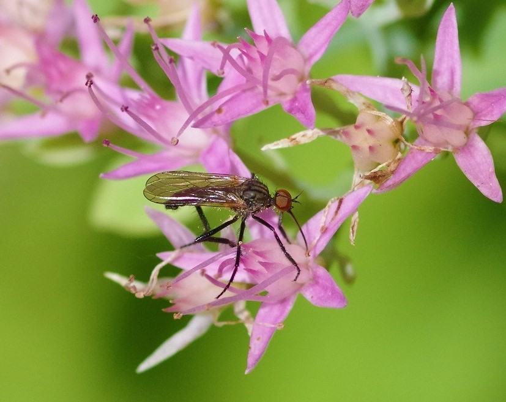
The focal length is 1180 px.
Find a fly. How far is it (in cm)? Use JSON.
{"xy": [223, 197], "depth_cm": 7.9}
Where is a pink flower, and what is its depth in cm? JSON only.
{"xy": [275, 271], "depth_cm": 7.5}
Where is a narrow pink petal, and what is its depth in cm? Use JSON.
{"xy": [189, 65], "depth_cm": 8.2}
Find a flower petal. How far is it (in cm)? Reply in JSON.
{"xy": [150, 164], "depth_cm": 7.9}
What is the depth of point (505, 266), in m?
0.088
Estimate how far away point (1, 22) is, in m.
0.089
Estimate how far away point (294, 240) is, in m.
0.078
